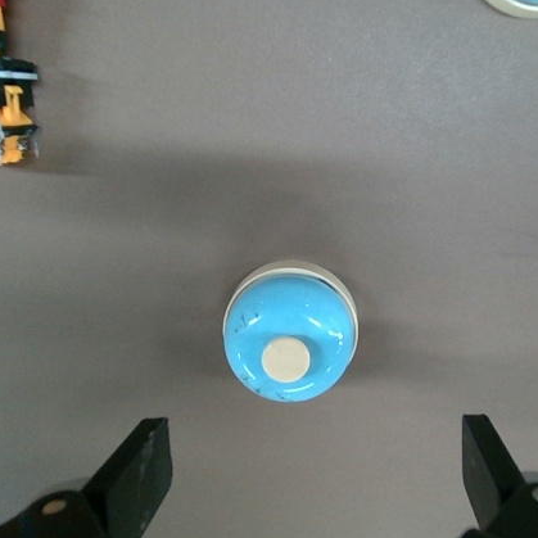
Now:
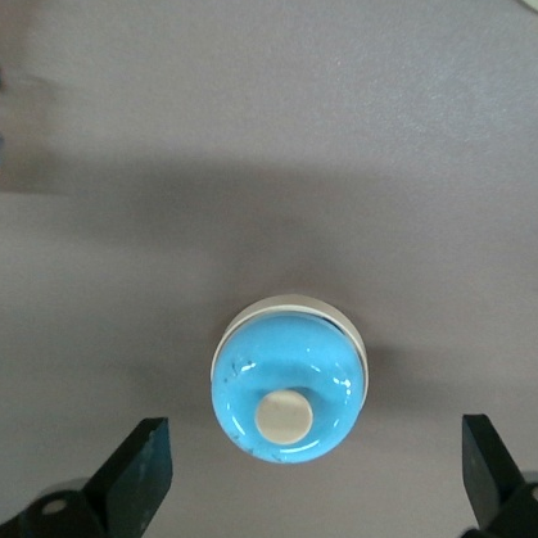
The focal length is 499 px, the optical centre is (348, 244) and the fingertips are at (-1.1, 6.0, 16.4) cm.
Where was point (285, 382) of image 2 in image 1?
[287, 331]
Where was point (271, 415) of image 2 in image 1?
[275, 358]
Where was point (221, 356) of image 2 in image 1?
[232, 310]
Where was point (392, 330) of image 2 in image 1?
[379, 291]
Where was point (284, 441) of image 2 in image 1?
[286, 379]
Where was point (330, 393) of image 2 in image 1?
[325, 342]
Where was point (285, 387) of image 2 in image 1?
[287, 335]
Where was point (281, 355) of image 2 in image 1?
[283, 309]
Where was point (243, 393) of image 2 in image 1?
[251, 341]
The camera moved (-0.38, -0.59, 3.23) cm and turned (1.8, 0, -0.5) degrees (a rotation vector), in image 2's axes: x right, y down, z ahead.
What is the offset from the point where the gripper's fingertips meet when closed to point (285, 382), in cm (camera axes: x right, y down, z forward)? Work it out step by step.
In image 1: (287, 331)
Lens distortion: small
Corrected for the turn = (287, 331) rotated by (-1.8, 0, 0.5) degrees = (286, 347)
Disparity in y = 347 - 382 = -35 px
Pixels from centre = 347 - 244 = 103 px
Depth = (focal length * move down - pixels from centre * move ahead) / disparity = (499 * (-0.59) - 103 * 3.23) / (-35) = (-294.41 - 332.69) / (-35) = -627.1 / (-35) = 17.9 cm
Right of the camera = (x - centre x) * depth / focal length = (285 - 348) * 17.9 / 499 = -2.3 cm
Down from the camera = (y - centre y) * depth / focal length = (382 - 244) * 17.9 / 499 = 5.0 cm
Offset = (right, down, depth) - fingertips = (-2.3, 5.0, 17.9) - (-1.1, 6.0, 16.4) = (-1.2, -1.0, 1.5) cm
If I closed now, would that point be between the fingertips? no
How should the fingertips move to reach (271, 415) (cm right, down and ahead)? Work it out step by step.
In image 1: (275, 358)
Lens distortion: small
Corrected for the turn = (275, 358) rotated by (-1.8, 0, 0.5) degrees = (273, 374)
Disparity in y = 374 - 415 = -41 px
Pixels from centre = 374 - 244 = 130 px
Depth = (focal length * move down - pixels from centre * move ahead) / disparity = (499 * (-0.59) - 130 * 3.23) / (-41) = (-294.41 - 419.9) / (-41) = -714.31 / (-41) = 17.4 cm
Right of the camera = (x - centre x) * depth / focal length = (271 - 348) * 17.4 / 499 = -2.7 cm
Down from the camera = (y - centre y) * depth / focal length = (415 - 244) * 17.4 / 499 = 6.0 cm
Offset = (right, down, depth) - fingertips = (-2.7, 6.0, 17.4) - (-1.1, 6.0, 16.4) = (-1.6, 0.0, 1.0) cm
If I closed now, would that point be between the fingertips? maybe
